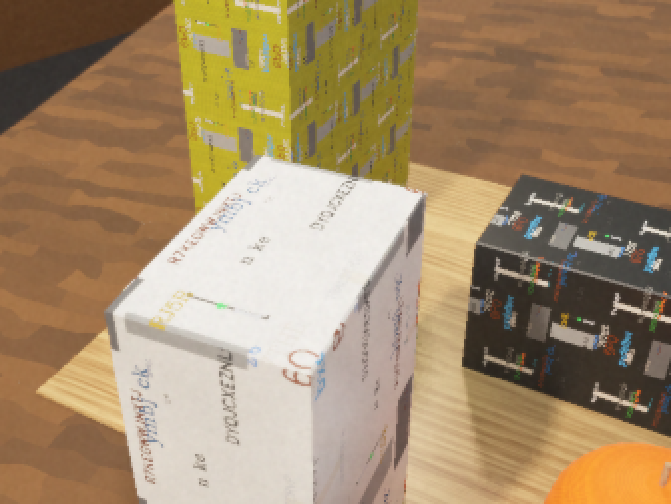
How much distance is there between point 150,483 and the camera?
30.1 centimetres

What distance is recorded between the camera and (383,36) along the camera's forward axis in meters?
0.505

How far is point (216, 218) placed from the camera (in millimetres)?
297

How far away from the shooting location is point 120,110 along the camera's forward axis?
704 mm

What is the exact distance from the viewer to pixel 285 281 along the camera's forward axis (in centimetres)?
27.0

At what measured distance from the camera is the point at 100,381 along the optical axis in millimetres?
461

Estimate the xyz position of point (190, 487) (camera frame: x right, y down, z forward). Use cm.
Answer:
(-4.7, 7.5, 29.2)

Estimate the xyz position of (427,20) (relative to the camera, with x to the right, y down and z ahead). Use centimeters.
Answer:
(8.5, -21.6, 84.7)

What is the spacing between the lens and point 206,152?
468mm

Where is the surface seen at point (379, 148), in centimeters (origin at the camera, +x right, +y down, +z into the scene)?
(2.6, -6.2, 54.7)

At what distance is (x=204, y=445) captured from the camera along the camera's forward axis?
27.7 cm

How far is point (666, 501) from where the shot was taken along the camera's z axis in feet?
1.048
